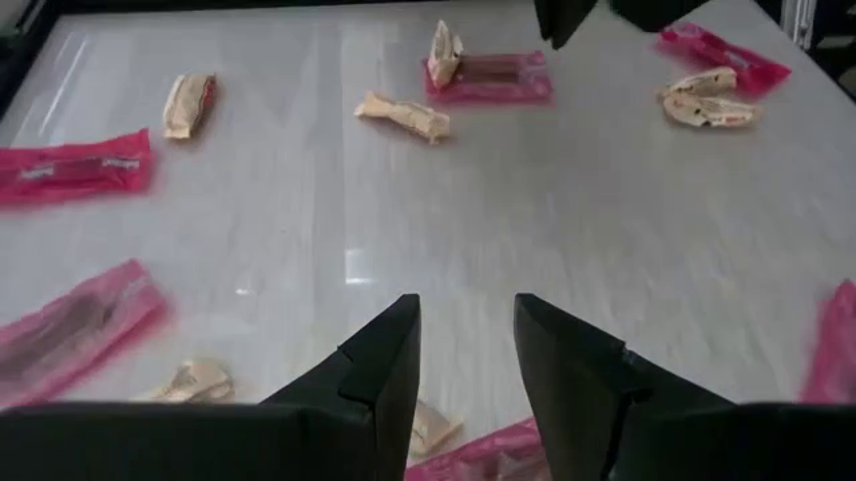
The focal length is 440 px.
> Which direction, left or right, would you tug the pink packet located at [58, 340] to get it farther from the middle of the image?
Left
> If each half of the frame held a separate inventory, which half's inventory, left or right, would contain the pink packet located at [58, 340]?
Left
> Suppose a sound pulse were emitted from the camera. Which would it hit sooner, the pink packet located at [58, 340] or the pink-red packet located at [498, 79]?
The pink packet
